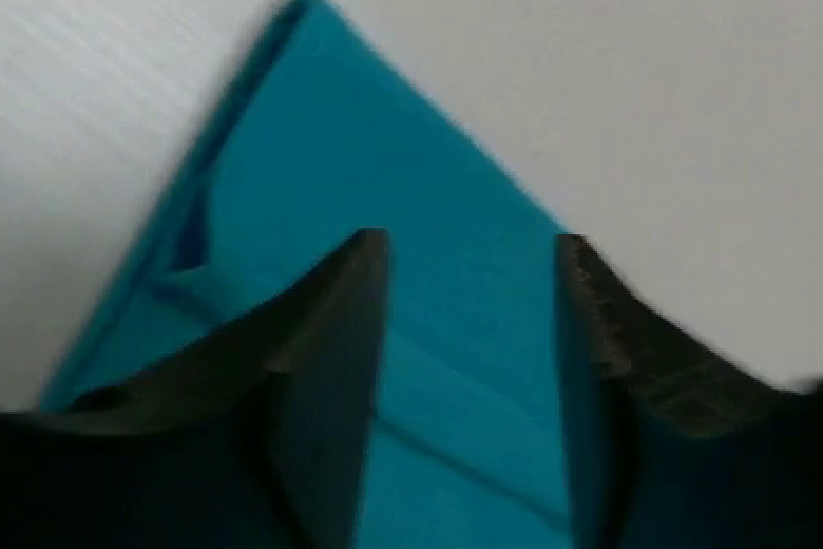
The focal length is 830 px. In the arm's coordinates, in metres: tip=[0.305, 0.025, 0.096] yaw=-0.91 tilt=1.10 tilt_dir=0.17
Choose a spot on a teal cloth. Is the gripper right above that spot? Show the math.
Teal cloth: pixel (323, 148)
Spot straight below the gripper: (250, 227)
Gap right in the picture ~ 0.021 m
Gap up in the picture ~ 0.020 m
Picture right, in the arm's axes = (cos(yaw), sin(yaw)) = (cos(-0.91), sin(-0.91)) = (0.614, -0.790)
Picture up, in the arm's axes = (-sin(yaw), cos(yaw)) = (0.790, 0.614)
Move = gap right * picture right + gap up * picture up = 0.021 * (0.614, -0.790) + 0.020 * (0.790, 0.614) = (0.029, -0.004) m
Target = tip + move = (0.305, 0.025) + (0.029, -0.004) = (0.334, 0.021) m
Length of the move = sqrt(0.029**2 + (-0.004)**2) = 0.029 m
Lined up (within 0.02 m)? 0.029 >= 0.02, so no
